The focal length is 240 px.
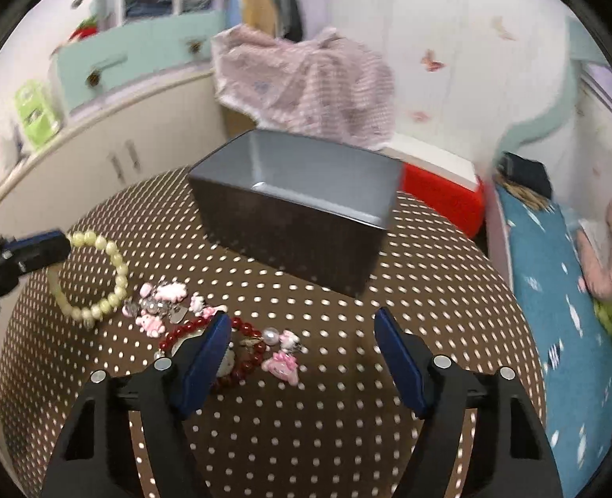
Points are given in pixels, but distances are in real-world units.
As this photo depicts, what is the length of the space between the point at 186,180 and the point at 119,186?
61.6cm

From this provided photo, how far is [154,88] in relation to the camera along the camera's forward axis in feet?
1.918

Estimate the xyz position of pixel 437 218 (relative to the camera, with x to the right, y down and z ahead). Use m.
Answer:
(0.148, -0.034, 0.246)

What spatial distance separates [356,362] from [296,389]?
0.142ft

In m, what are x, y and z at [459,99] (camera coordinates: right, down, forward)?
(0.838, -0.812, 0.945)

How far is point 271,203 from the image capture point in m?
0.156

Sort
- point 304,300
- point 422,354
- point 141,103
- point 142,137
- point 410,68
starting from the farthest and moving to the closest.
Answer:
point 410,68
point 142,137
point 141,103
point 304,300
point 422,354

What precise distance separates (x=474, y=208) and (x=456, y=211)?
0.105 metres

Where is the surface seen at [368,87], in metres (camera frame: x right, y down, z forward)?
(0.279, -0.706, 0.878)

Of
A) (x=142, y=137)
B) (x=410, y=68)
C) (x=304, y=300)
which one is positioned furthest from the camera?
(x=410, y=68)

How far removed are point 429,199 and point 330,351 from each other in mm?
1184

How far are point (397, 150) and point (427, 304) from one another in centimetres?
111.2

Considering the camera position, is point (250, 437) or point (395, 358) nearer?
point (395, 358)

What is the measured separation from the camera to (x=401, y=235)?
228 millimetres

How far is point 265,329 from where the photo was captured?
0.158 m

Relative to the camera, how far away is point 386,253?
211 millimetres

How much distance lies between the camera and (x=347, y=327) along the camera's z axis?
0.164 m

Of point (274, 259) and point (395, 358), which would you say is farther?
point (274, 259)

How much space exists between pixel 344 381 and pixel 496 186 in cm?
128.2

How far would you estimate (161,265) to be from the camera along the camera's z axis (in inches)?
7.53

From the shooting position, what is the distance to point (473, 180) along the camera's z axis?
0.965 metres

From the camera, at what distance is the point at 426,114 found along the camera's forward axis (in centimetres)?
111.6

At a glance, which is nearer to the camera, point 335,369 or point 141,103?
point 335,369
